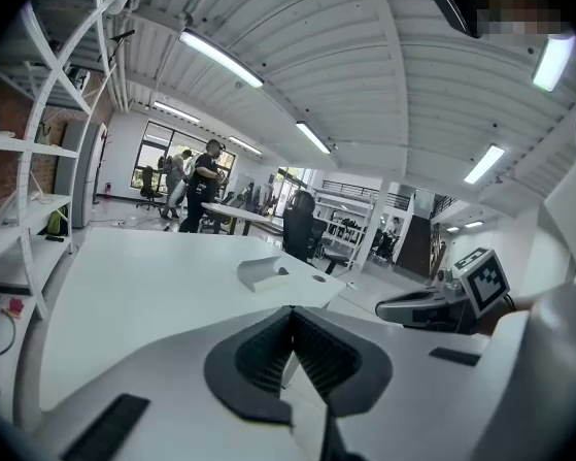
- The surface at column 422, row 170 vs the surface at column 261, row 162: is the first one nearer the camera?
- Yes
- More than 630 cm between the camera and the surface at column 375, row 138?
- No
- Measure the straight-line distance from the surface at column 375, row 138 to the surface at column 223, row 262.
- 350 cm
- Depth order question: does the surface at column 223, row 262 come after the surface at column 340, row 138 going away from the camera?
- No
